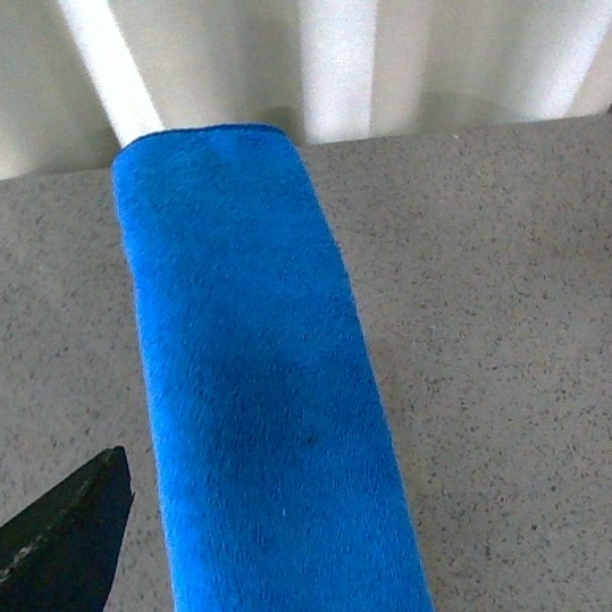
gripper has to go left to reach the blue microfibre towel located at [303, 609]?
yes

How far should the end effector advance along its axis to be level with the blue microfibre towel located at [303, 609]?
5.6 cm

